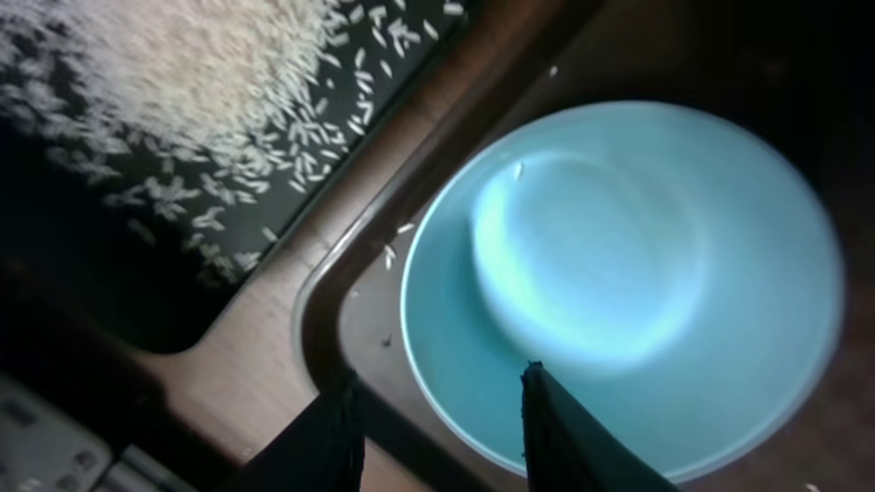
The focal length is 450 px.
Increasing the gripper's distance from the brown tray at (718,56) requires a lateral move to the left.
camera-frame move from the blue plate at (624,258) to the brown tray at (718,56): 2 cm right, 7 cm up and 2 cm back
